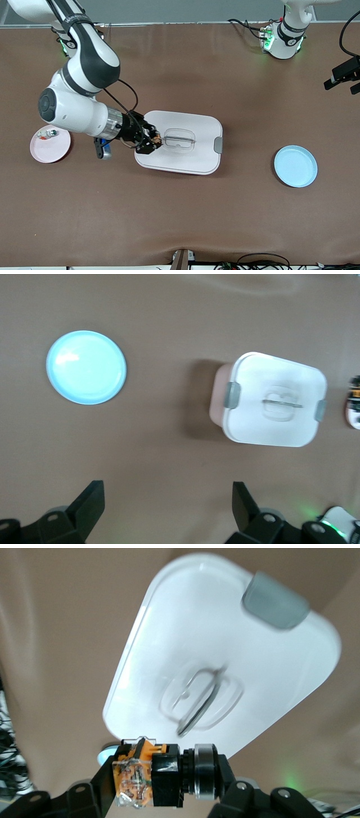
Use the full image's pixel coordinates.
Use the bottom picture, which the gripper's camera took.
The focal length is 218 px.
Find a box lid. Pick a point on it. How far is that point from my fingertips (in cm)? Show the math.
Where the fingertips would meet: pixel (167, 763), depth ~ 16.4 cm
Box lid: pixel (224, 643), depth ~ 24.6 cm
Forward = object depth - fingertip depth = 24.6 - 16.4 = 8.2 cm
Right of the fingertips ~ 6.0 cm
Down from the fingertips ~ -10.6 cm
Straight-line distance = sqrt(forward**2 + right**2 + down**2) = sqrt(8.2**2 + 6.0**2 + (-10.6)**2) = 14.7 cm
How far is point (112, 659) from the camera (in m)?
0.470
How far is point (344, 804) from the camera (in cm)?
74.2
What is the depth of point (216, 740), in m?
0.361
